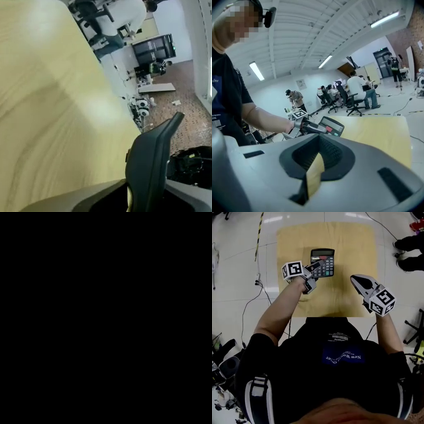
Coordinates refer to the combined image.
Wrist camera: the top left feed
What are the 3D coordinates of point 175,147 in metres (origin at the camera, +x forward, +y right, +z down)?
(2.151, 1.905, 1.106)

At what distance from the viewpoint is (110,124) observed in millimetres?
245

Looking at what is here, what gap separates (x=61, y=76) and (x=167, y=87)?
530.2cm

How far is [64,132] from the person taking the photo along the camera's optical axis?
137 millimetres

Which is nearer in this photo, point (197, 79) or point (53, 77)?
point (53, 77)

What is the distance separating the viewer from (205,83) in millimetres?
2628

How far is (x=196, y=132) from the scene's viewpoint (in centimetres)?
207.6

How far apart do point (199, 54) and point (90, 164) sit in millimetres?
4240

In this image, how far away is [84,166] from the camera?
0.449 ft

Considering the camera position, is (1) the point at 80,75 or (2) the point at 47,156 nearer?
(2) the point at 47,156

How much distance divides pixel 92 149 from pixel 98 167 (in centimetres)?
3.4

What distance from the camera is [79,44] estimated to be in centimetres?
24.7

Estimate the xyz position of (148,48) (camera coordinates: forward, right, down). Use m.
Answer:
(7.124, 2.925, -4.595)

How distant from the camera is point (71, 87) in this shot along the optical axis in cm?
18.1

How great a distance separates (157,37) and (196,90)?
5581 mm

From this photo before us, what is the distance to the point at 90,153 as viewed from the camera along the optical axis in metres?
0.158

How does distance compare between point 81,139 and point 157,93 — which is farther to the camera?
point 157,93
